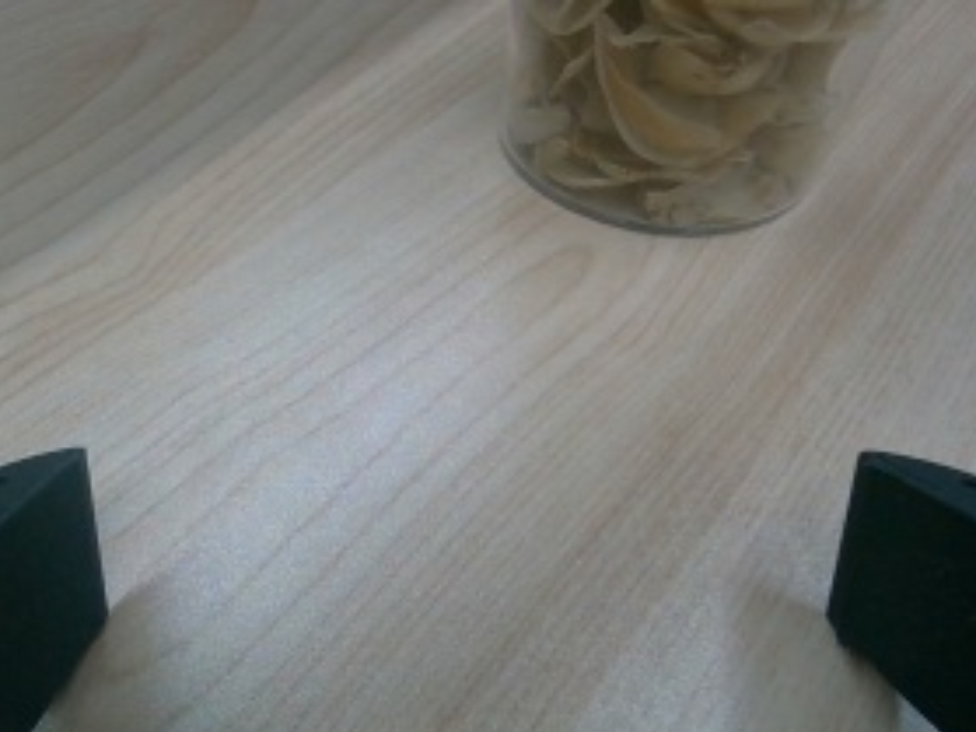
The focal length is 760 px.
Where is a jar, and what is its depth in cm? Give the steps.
Pixel: (673, 106)
Edges: (508, 119), (823, 119)
Apparent span = 823 − 508 = 315 px
Actual span ≈ 6.8 cm
Depth = focal length × actual span / apparent span = 760 × 6.8 / 315 = 16.4 cm
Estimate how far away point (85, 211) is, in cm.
18.2
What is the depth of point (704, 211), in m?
0.17
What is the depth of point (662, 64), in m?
0.15
